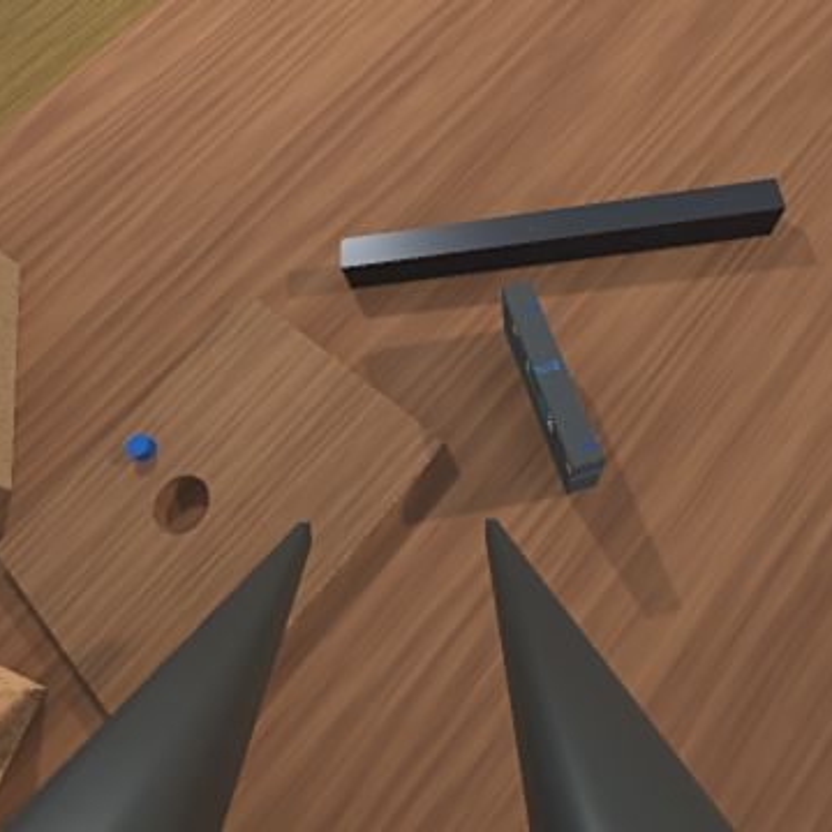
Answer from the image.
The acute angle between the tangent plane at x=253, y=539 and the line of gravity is 90°.
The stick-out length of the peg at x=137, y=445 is 7 millimeters.
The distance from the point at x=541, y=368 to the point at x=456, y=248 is 89 millimeters.
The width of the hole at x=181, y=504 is 28 millimeters.
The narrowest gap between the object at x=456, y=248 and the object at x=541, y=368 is 35 millimeters.
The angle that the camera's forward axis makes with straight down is 25°.
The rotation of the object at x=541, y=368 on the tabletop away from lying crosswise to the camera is 76°.
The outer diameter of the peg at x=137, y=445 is 12 millimeters.
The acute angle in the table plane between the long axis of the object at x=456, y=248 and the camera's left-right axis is 1°.
